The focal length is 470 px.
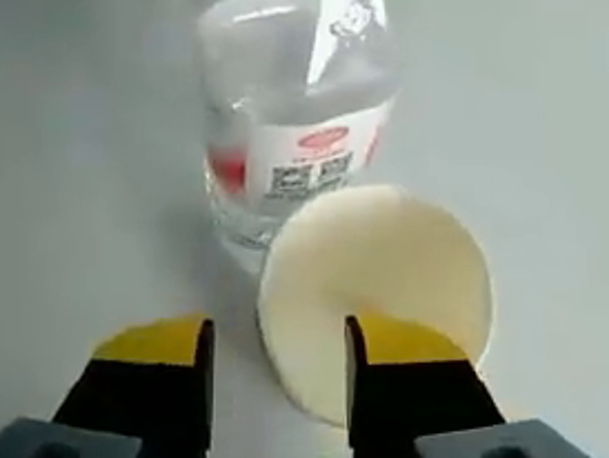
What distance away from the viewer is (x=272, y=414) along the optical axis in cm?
18.0

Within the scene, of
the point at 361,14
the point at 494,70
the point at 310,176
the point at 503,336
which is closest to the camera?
the point at 361,14

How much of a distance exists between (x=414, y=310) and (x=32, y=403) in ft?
0.501

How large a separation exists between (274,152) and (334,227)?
3.0 cm

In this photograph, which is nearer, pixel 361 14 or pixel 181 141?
pixel 361 14

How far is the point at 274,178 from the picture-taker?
0.428 ft

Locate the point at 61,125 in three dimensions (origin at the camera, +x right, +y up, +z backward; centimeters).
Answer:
(-13.1, 5.0, -22.4)

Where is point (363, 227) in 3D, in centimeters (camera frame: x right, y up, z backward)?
(1.7, 0.0, -13.7)

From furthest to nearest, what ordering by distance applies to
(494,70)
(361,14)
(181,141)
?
(494,70) → (181,141) → (361,14)

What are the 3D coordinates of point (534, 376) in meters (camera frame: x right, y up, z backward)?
(0.108, -0.076, -0.198)

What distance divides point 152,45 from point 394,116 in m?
0.153

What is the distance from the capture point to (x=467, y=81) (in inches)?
11.13

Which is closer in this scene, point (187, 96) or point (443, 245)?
point (443, 245)

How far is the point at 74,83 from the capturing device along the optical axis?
239 mm

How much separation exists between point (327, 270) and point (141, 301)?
0.327 ft

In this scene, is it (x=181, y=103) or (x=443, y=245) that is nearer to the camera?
(x=443, y=245)

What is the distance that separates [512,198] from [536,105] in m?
0.085

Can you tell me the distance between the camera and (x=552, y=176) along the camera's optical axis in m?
0.255

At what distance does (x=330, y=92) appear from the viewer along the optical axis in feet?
0.347

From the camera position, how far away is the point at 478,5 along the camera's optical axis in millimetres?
328

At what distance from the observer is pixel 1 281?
18.2 centimetres

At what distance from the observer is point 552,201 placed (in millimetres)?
247

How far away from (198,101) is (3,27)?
15.9 centimetres
